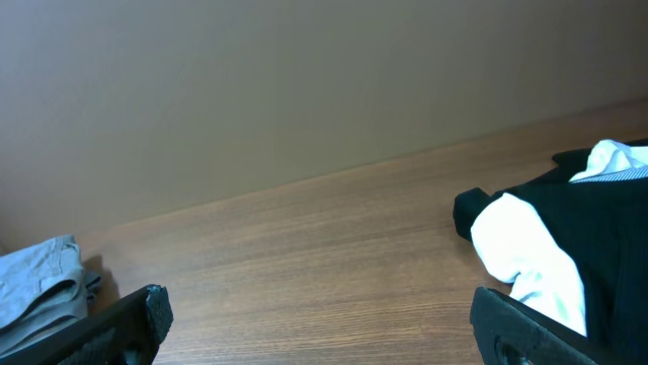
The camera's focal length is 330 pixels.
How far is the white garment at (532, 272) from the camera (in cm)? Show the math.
True size: about 5.3 cm
Edge pixels: (512, 288), (562, 251)
Apparent size = sqrt((562 - 512)^2 + (288 - 251)^2) = 62 px
Depth = focal length * true size / apparent size = 330 * 5.3 / 62 = 28.2 cm
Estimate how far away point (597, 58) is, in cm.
49.4
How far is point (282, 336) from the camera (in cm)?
32.8
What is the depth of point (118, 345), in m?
0.073
